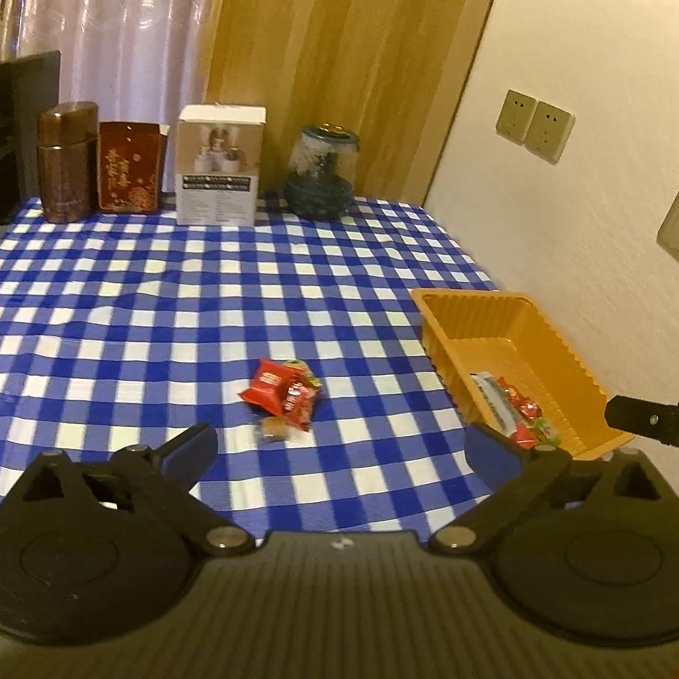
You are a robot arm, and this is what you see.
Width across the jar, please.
Around 116 millimetres.
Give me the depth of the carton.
Around 543 millimetres.
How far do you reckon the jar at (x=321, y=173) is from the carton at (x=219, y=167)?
Around 174 millimetres.
